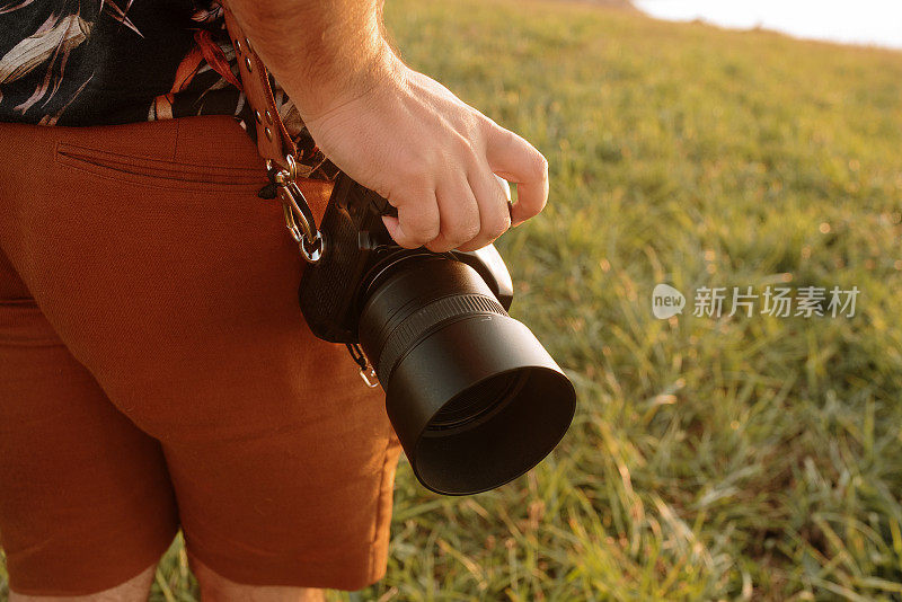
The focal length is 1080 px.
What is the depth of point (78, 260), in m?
0.577
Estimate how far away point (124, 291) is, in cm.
58.9
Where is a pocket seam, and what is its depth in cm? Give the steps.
Location: (156, 179)
Endpoints: (54, 157), (264, 184)
Apparent size = √((264 - 54)² + (184 - 157)²) = 212 px
True size ≈ 11.2 cm
Distance from the camera = focal length · true size / apparent size = 1080 · 11.2 / 212 = 57.1 cm
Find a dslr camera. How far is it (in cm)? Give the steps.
Location: (436, 347)
Endpoints: (326, 207), (531, 467)
Apparent size = √((531 - 326)² + (467 - 207)²) = 331 px
True size ≈ 18.7 cm
Distance from the camera = focal length · true size / apparent size = 1080 · 18.7 / 331 = 61.0 cm
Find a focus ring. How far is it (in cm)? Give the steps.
Location: (429, 321)
Endpoints: (377, 362), (483, 294)
Apparent size = √((483 - 377)² + (362 - 294)²) = 126 px
True size ≈ 6.9 cm
Distance from the camera = focal length · true size / apparent size = 1080 · 6.9 / 126 = 59.1 cm
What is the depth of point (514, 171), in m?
0.586
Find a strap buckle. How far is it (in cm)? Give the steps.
Location: (297, 210)
Endpoints: (271, 159), (316, 262)
Apparent size = √((316 - 271)² + (262 - 159)²) = 112 px
True size ≈ 6.0 cm
Distance from the camera = focal length · true size / apparent size = 1080 · 6.0 / 112 = 57.9 cm
